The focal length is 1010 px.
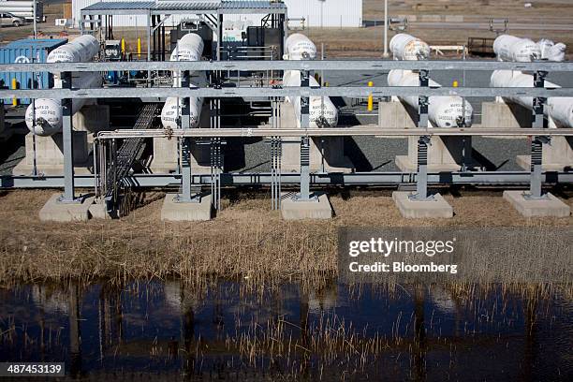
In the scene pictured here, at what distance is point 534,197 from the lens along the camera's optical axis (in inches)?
653

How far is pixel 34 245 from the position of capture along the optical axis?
14086 millimetres

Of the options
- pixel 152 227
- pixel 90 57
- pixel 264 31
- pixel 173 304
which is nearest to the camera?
pixel 173 304

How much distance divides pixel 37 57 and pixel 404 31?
3228 centimetres

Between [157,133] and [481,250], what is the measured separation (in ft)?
17.3

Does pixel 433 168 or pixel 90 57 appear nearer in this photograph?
pixel 433 168

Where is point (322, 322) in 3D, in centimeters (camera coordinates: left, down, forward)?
(-43, 157, 1203)

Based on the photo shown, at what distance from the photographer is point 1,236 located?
47.2ft

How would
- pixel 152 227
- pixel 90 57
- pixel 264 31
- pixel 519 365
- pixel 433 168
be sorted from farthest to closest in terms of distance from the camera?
pixel 264 31 > pixel 90 57 > pixel 433 168 > pixel 152 227 > pixel 519 365

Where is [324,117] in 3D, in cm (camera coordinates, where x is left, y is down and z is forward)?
(-70, -136, 1875)

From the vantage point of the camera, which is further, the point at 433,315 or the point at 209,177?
the point at 209,177

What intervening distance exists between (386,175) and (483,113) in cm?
703

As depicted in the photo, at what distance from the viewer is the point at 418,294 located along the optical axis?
42.8ft

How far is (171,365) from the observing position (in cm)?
1071

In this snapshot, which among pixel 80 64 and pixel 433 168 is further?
pixel 433 168

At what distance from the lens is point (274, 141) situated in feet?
56.8

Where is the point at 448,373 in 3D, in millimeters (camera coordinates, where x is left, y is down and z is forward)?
(-1692, 1897, 10516)

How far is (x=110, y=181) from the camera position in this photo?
16234 millimetres

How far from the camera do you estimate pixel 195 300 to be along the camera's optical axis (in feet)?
42.0

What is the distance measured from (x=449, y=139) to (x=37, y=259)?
28.6 ft

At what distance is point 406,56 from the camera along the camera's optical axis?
24.3 metres

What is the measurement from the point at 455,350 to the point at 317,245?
3.52 metres

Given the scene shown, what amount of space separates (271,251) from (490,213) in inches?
159
